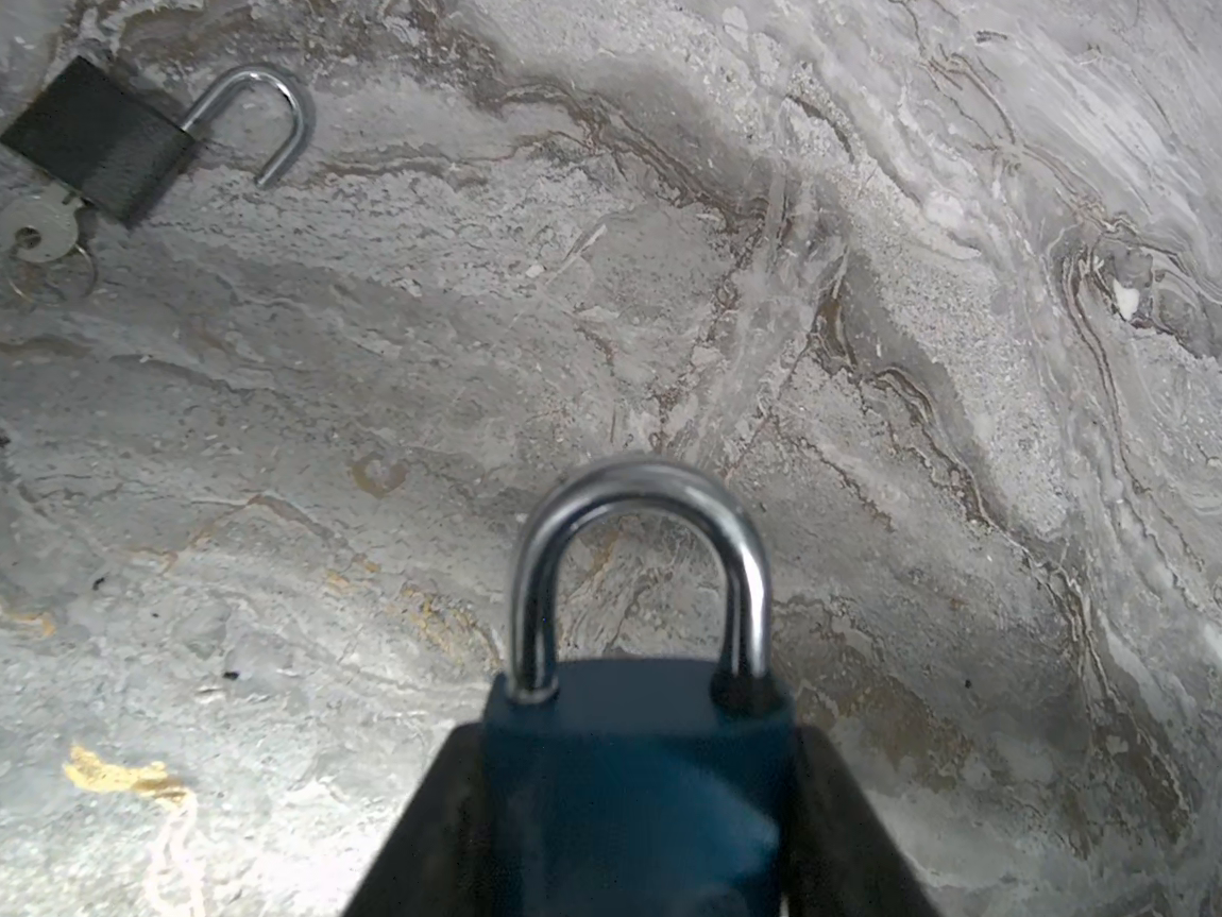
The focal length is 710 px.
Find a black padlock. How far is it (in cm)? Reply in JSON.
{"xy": [90, 129], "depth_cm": 18.2}
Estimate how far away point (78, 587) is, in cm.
18.1
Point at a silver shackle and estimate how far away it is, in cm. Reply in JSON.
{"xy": [629, 482], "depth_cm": 8.3}
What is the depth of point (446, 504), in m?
0.221
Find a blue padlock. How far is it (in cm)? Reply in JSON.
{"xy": [635, 753], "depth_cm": 7.9}
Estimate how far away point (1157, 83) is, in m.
0.405
